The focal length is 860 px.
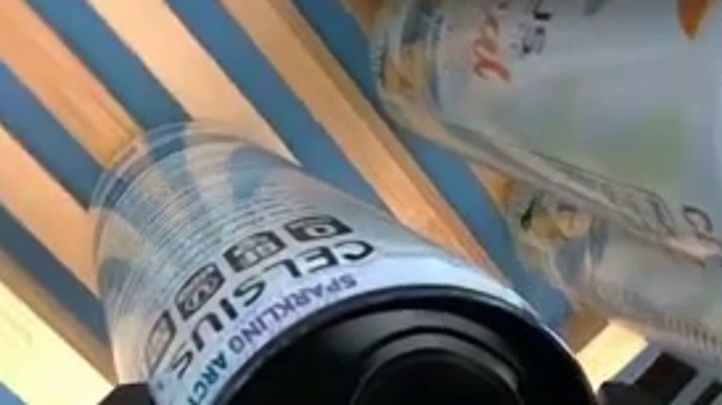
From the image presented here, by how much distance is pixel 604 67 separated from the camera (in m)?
0.142

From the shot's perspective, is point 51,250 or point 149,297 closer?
point 149,297

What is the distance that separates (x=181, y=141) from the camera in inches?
7.52

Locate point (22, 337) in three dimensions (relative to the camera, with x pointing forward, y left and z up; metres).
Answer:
(0.188, 0.078, -0.031)

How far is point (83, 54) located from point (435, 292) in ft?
0.514

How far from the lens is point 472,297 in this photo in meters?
0.091

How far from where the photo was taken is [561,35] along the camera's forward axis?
154 mm

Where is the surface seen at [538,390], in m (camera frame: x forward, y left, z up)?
(0.096, -0.019, -0.021)

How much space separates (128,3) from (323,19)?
53mm

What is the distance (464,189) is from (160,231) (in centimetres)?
14.0

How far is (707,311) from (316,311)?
124mm

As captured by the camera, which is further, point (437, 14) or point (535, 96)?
point (437, 14)

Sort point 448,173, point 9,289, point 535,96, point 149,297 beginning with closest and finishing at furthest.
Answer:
point 149,297, point 535,96, point 9,289, point 448,173

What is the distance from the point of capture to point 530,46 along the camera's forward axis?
0.536 feet

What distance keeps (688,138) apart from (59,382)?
5.65 inches

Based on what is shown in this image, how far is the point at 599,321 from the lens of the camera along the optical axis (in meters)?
0.278

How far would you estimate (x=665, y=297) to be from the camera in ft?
0.651

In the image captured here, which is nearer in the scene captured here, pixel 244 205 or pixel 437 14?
pixel 244 205

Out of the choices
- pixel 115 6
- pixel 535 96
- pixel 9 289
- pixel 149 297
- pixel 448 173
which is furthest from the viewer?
pixel 448 173

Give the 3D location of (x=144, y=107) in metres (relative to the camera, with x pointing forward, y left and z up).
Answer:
(0.225, 0.057, 0.025)

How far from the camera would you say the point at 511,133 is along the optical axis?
177 mm

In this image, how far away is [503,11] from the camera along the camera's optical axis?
174 millimetres

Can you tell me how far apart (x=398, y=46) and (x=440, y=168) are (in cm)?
4.8
